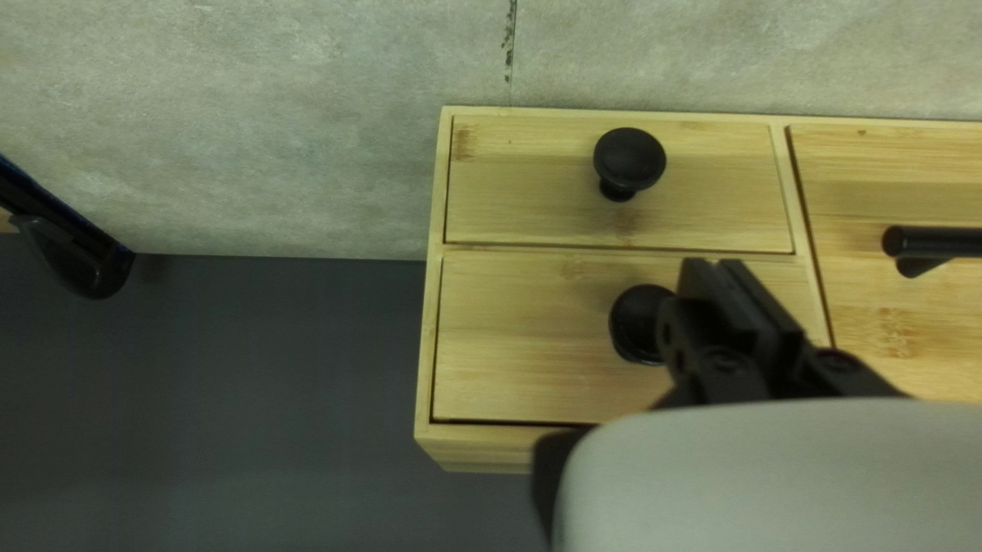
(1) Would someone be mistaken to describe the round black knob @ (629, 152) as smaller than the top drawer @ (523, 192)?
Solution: no
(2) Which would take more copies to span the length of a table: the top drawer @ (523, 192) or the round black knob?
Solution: the round black knob
